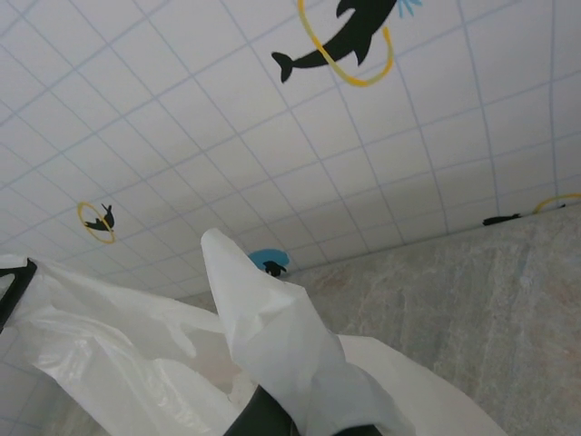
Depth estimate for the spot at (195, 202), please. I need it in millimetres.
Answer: 573 millimetres
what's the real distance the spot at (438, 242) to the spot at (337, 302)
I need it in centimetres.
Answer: 18.1 centimetres
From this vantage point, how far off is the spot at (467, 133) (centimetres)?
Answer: 43.2 centimetres
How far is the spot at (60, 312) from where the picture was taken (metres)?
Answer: 0.270 metres
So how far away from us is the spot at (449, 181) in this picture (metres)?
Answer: 0.488 metres
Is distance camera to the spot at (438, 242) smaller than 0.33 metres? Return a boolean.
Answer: False
